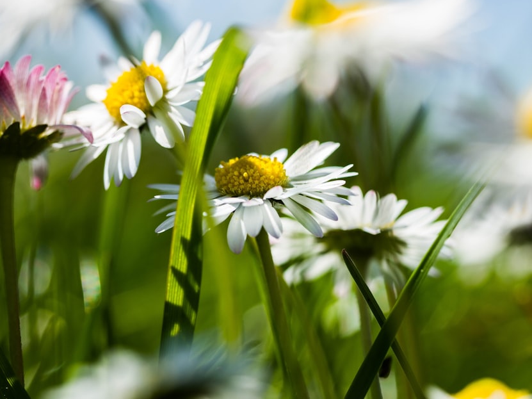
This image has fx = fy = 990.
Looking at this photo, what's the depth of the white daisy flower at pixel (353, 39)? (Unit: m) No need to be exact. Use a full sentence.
Relative to the camera, the white daisy flower at pixel (353, 39) sits at a depth of 0.10m.
